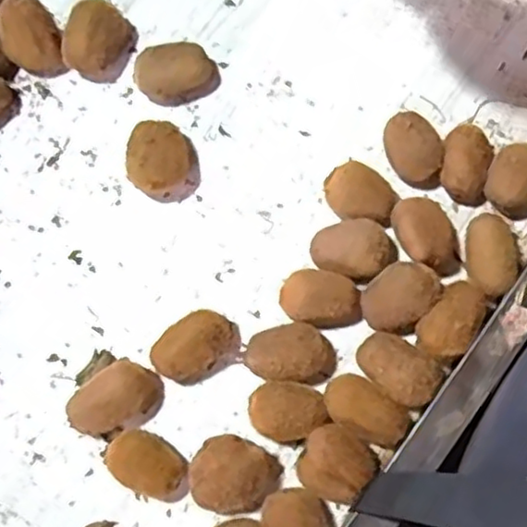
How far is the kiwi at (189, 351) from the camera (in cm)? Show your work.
Opposite edges: (157, 372), (235, 324)
Actual size ~ 6.9 cm
Size in pixels = sqrt((235 - 157)**2 + (372 - 324)**2) = 92 px
Focal length ~ 680 px
Depth = focal length * actual size / size in pixels = 680 * 6.9 / 92 = 51.0 cm
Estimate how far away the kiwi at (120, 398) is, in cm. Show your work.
Opposite edges: (72, 427), (157, 375)
Actual size ~ 7.5 cm
Size in pixels = sqrt((157 - 72)**2 + (427 - 375)**2) = 100 px
Depth = focal length * actual size / size in pixels = 680 * 7.5 / 100 = 51.0 cm
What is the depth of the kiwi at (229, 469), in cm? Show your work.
Opposite edges: (188, 472), (282, 472)
Actual size ~ 6.8 cm
Size in pixels = 282 - 188 = 94 px
Depth = focal length * actual size / size in pixels = 680 * 6.8 / 94 = 49.2 cm
